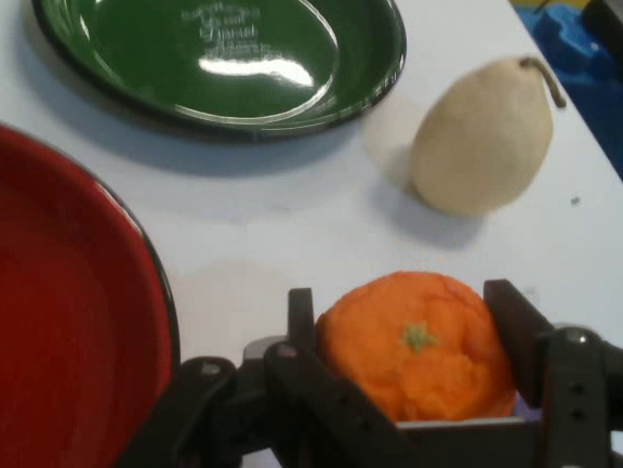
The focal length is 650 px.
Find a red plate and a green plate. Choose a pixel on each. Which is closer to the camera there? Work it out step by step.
Red plate: at (56, 327), depth ≈ 27.1 cm
Green plate: at (253, 42), depth ≈ 42.2 cm
Depths: 27.1 < 42.2
Closer to the camera: red plate
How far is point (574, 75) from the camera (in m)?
0.932
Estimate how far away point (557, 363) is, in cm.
12.1
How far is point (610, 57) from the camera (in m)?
0.922
